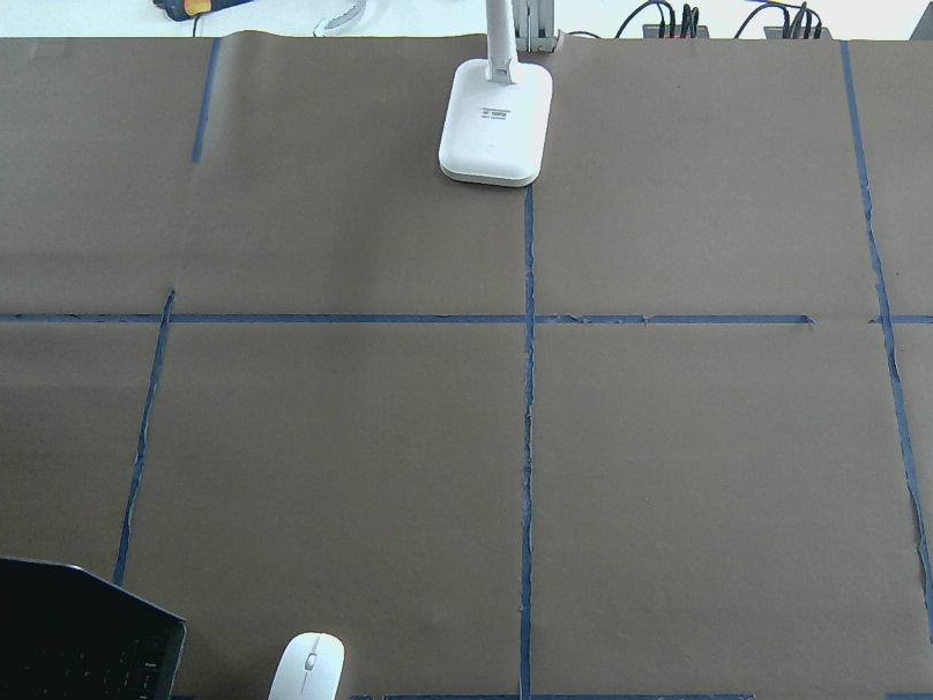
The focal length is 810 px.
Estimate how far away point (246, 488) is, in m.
0.826
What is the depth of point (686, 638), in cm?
78.2
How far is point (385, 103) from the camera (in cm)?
100.0
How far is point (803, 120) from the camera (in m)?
1.000
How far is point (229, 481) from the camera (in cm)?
82.8
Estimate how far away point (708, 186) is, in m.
0.969
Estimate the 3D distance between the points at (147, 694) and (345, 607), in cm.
19.3
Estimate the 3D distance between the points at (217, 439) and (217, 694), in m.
0.256
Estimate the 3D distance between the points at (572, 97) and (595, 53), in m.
0.073
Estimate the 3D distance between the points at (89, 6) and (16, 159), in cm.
37.7
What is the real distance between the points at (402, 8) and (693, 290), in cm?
66.5
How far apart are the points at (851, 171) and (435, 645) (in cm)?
72.6
